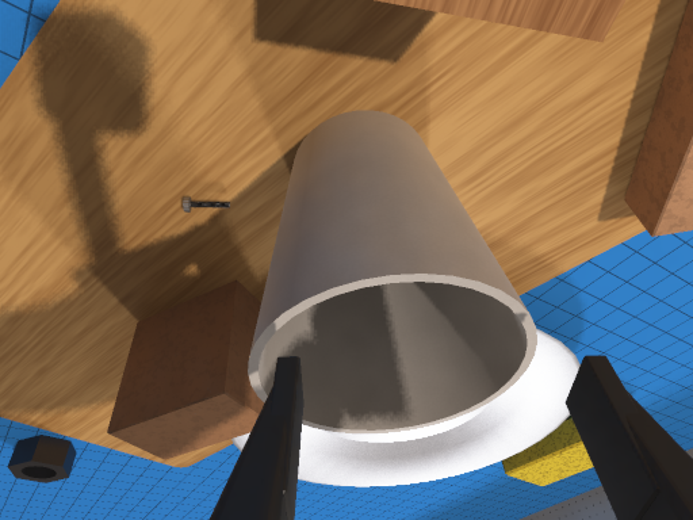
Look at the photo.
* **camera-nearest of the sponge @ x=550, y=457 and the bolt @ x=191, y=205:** The bolt
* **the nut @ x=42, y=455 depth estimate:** 37.0 centimeters
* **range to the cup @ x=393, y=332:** 20.3 centimeters
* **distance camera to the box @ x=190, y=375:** 23.7 centimeters
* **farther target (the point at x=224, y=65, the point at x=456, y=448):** The point at x=456, y=448
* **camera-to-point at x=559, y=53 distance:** 19.0 centimeters
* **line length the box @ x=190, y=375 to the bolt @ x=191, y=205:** 8.3 centimeters
